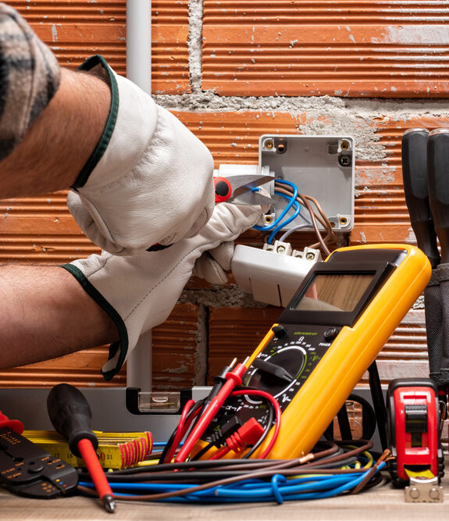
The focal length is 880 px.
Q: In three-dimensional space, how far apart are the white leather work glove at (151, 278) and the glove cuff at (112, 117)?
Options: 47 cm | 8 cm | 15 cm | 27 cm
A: 27 cm
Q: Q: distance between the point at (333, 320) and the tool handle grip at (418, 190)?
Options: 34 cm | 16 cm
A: 16 cm
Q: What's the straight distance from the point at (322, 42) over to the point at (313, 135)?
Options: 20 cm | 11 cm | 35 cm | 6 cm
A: 11 cm
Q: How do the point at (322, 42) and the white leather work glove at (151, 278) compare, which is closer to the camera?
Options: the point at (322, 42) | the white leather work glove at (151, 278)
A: the white leather work glove at (151, 278)
